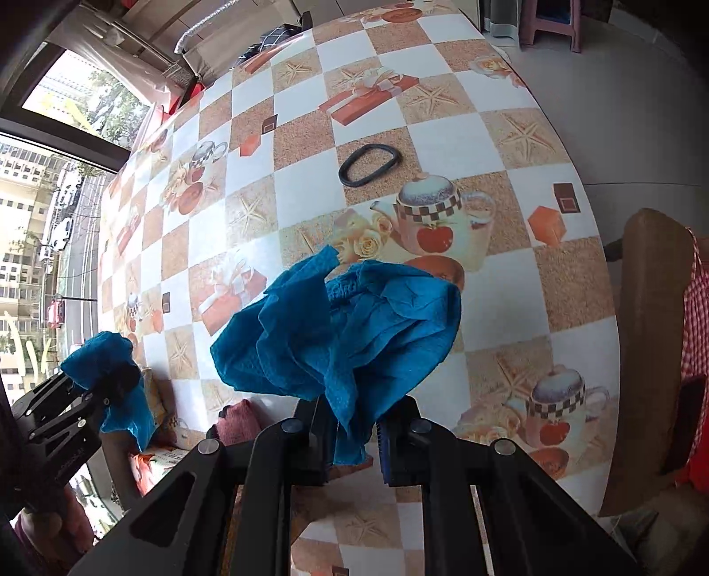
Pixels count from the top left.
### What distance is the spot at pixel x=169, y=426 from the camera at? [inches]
About 10.8 inches.

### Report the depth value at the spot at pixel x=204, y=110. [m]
About 0.281 metres.

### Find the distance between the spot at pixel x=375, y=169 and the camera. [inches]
Around 8.0 inches.

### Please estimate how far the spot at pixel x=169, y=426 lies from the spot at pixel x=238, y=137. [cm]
~37.8 centimetres

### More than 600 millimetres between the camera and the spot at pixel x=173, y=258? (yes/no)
No

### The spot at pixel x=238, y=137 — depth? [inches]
Its depth is about 10.1 inches.

